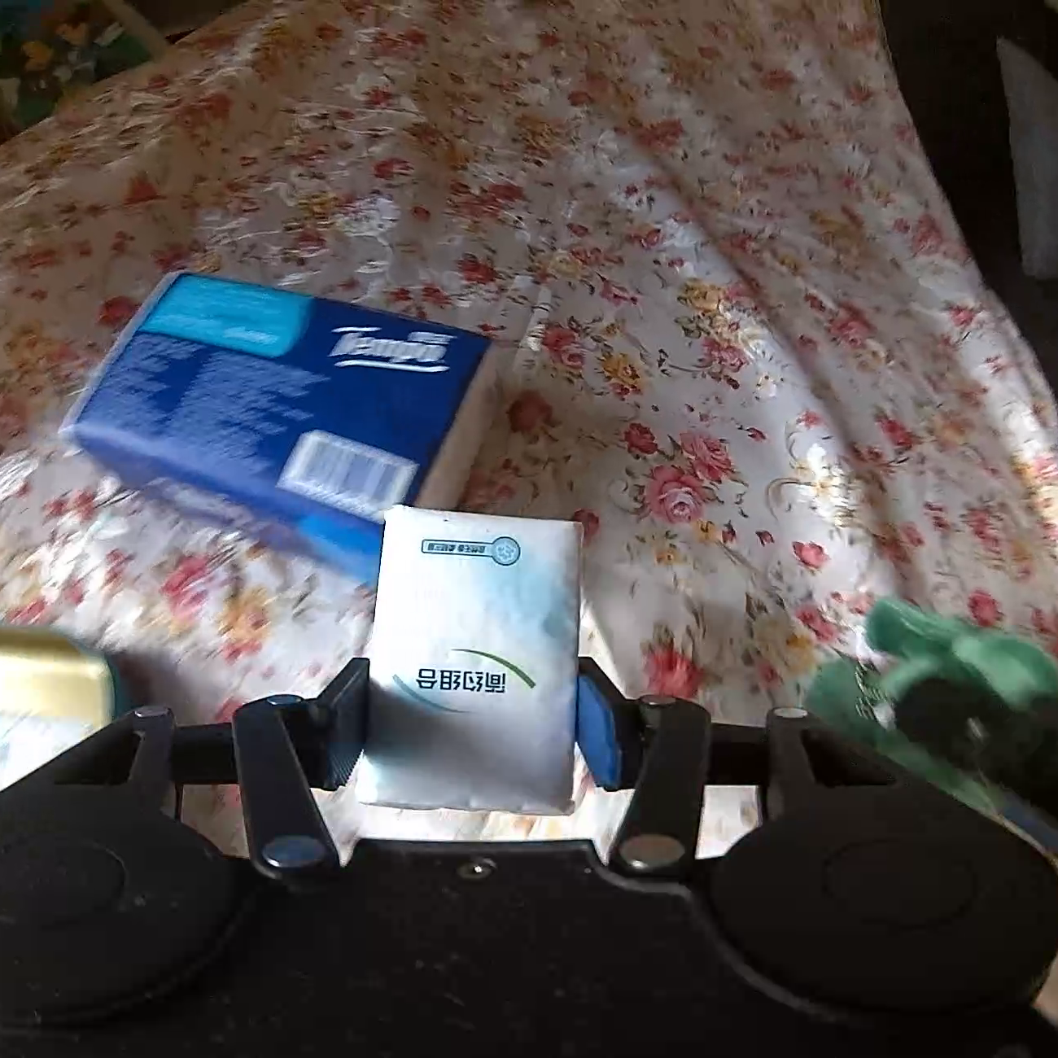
- If this picture were projected onto a screen, which side would the blue Tempo tissue pack be on for the audience in front: left or right?
- Left
- Assuming identical actual sizes, which would cover more pixels: the blue Tempo tissue pack or the small white tissue packet at column 474, row 666?
- The small white tissue packet
- Suppose the left side of the image were blacked out. Would the blue Tempo tissue pack be hidden?
- Yes
- Which side of the photo, bottom or top, should a crop start from so that the small white tissue packet at column 474, row 666 disappears before the blue Tempo tissue pack?
- Bottom
- Using the usual image convention with the origin at the top-left corner, which has a smaller row index: the small white tissue packet at column 474, row 666 or the blue Tempo tissue pack?
- The blue Tempo tissue pack
